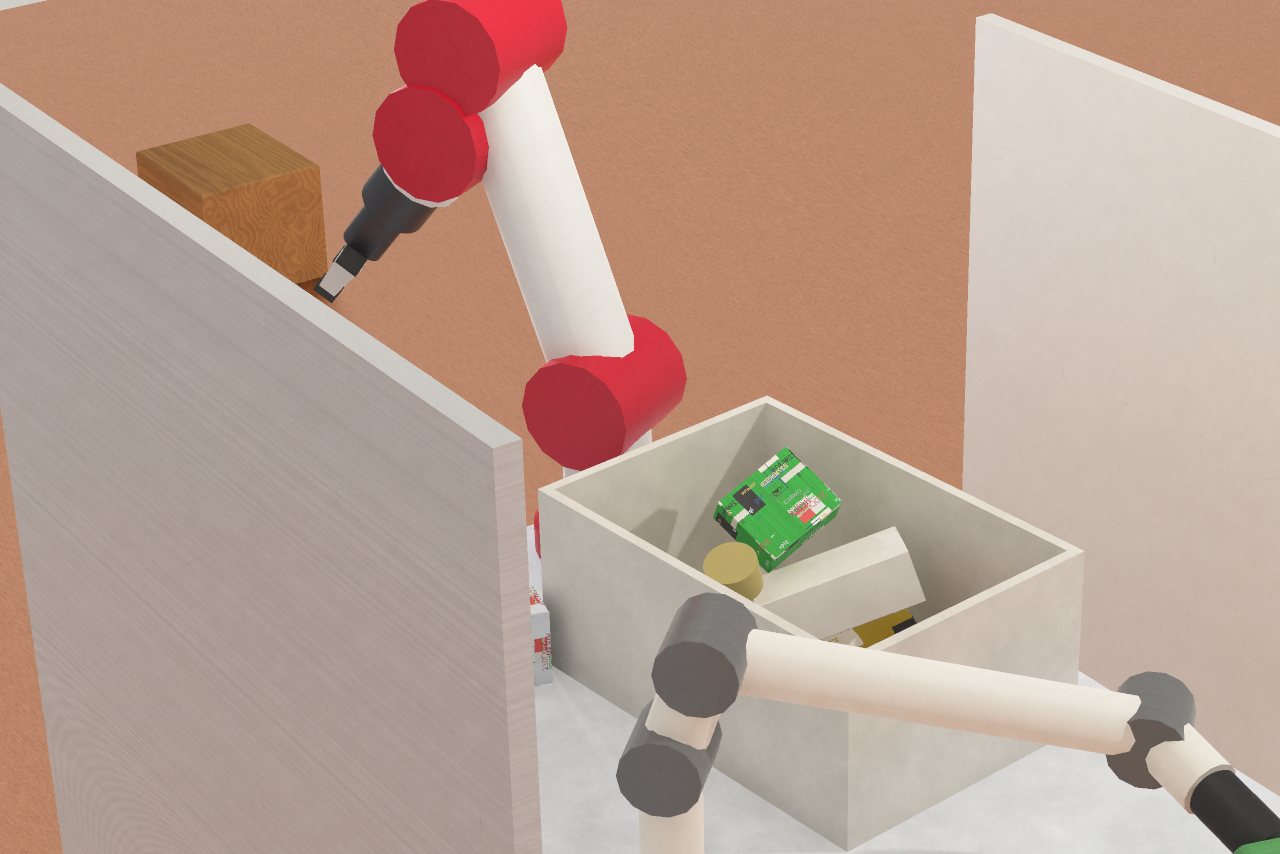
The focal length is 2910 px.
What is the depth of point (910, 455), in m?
4.741
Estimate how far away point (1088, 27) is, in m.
6.559
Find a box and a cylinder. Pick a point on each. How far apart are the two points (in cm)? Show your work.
Box: at (844, 586), depth ≈ 238.6 cm
Cylinder: at (735, 568), depth ≈ 240.0 cm
Difference in the image plane ≈ 9.0 cm
Depth difference = 240.0 − 238.6 = 1.4 cm
Straight-line distance = √(difference in the image plane² + depth difference²) = √(9.0² + 1.4²) = 9.1 cm
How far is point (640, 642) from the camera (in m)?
2.401
